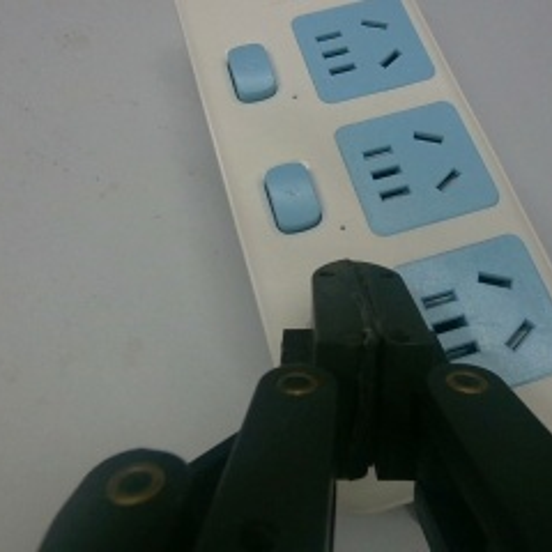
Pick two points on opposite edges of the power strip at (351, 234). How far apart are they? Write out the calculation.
Actual size ~ 7.0 cm
Opposite edges: (254, 283), (497, 161)
Size in the image = sqrt((497 - 254)**2 + (283 - 161)**2) = 272 px
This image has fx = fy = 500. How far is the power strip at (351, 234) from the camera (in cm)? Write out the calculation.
Distance from the camera = focal length * actual size / size in the image = 500 * 7.0 / 272 = 12.9 cm
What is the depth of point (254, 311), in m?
0.147
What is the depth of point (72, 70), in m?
0.182
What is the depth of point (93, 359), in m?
0.142
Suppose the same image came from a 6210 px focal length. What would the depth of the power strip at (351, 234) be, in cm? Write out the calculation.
Distance from the camera = focal length * actual size / size in the image = 6210 * 7.0 / 272 = 159.8 cm
